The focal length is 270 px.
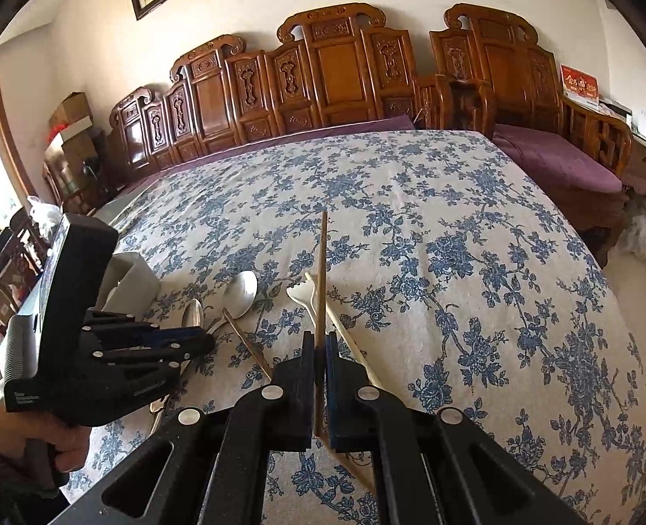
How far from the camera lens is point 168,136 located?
132.4cm

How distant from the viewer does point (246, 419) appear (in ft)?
0.209

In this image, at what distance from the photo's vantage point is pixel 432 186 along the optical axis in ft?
1.133

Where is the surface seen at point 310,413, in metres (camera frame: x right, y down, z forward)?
(-0.004, 0.046, 0.072)

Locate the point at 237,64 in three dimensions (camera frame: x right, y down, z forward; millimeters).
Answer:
(-436, -1044, 1055)

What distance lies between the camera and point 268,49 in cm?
101.7

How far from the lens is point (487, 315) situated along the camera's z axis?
0.605ft

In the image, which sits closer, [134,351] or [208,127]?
[134,351]

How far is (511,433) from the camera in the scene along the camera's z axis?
0.112 meters

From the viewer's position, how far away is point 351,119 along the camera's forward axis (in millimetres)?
1117

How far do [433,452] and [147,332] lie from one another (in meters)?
0.214

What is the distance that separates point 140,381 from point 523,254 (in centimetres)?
33.9

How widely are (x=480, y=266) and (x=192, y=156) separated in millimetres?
1603

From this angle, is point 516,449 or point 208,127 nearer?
point 516,449

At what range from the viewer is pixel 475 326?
18.1 centimetres

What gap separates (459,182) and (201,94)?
1.462 m
